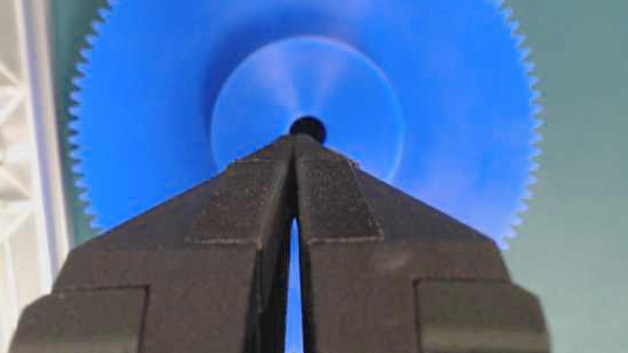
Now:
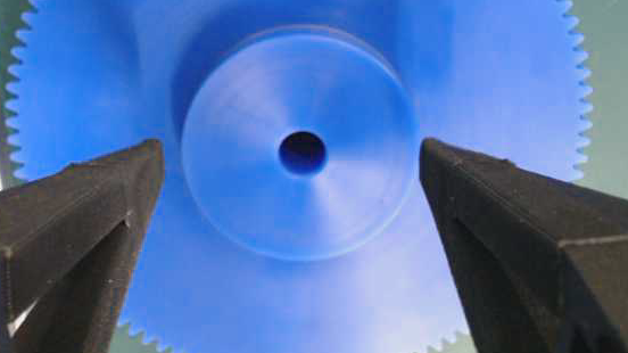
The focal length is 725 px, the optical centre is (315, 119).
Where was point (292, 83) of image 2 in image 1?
[297, 76]
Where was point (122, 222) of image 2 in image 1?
on the gripper
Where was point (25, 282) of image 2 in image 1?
on the gripper
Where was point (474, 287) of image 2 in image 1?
on the gripper
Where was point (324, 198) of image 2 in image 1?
hidden
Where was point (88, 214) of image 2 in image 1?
on the gripper
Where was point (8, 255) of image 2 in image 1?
on the gripper
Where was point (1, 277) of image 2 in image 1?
on the gripper
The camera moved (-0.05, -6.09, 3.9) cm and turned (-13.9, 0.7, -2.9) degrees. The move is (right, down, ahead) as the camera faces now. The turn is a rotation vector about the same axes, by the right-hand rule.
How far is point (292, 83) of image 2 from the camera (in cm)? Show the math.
Same point in image 1: (297, 76)
Lens distortion: small
Corrected for the turn = (297, 76) rotated by (13.9, -0.7, 2.9) degrees = (294, -108)
Shift in y = -108 - 83 = -191 px
Pixels from centre = -108 - 119 = -227 px
Depth = (focal length × move down - pixels from centre × move ahead) / shift = (725 × (-6.09) - (-227) × 3.9) / (-191) = (-4415.25 - (-885.3)) / (-191) = -3529.95 / (-191) = 18.5 cm
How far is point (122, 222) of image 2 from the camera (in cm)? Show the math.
Same point in image 1: it moves with the camera, so can't triangulate
Depth by eye ≈ 14.2 cm
